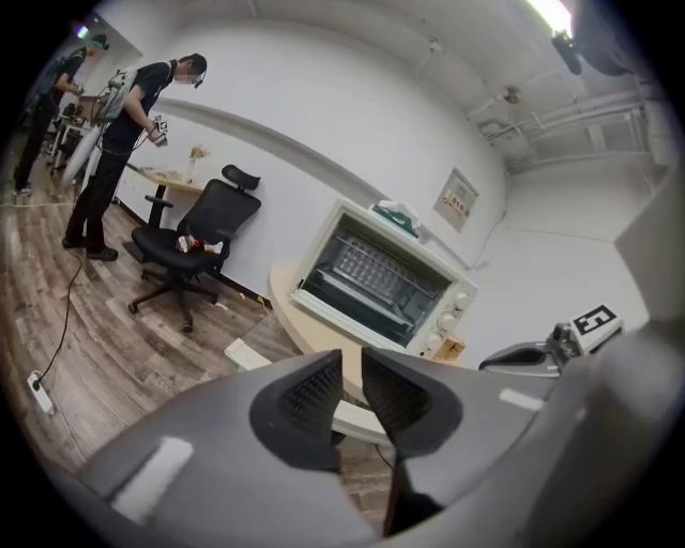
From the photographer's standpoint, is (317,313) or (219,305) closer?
(317,313)

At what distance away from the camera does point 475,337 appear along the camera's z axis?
1.22 m

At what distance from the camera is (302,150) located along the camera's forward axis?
115.3 cm

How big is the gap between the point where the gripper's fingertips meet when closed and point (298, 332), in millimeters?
204

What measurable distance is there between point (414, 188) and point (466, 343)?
153.1 cm

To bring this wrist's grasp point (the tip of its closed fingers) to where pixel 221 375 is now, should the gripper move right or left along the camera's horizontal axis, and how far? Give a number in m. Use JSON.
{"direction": "left", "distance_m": 0.685}

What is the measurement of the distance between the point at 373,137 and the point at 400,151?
26.8cm

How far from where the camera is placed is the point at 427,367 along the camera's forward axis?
7.2 centimetres

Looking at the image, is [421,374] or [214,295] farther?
[214,295]

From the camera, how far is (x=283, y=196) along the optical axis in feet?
4.09

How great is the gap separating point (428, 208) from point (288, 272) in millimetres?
1385

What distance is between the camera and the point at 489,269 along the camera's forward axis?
54.11 inches

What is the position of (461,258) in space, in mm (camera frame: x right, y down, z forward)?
(1252, -151, 1513)

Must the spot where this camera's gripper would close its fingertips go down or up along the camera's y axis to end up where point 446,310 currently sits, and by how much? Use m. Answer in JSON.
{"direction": "down", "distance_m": 0.041}

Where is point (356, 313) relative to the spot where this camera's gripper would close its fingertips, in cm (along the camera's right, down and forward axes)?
(2.3, 5.5, 31.1)

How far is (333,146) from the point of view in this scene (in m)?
1.09

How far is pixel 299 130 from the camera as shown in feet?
3.33

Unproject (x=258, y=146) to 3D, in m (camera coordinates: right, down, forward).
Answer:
(-0.762, -1.112, 1.098)

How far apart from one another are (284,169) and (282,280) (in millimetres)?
1226

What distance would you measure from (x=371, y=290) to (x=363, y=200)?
1038 mm

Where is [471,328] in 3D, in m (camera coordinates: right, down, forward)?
(1.237, 0.547, 1.301)

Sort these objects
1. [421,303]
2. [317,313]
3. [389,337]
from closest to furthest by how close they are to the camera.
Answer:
[317,313], [389,337], [421,303]

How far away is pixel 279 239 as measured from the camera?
1.33 meters

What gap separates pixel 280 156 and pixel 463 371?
5.358 ft

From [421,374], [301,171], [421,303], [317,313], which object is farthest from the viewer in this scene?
[301,171]

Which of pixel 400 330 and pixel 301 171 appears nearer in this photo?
pixel 400 330

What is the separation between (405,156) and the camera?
1.18m
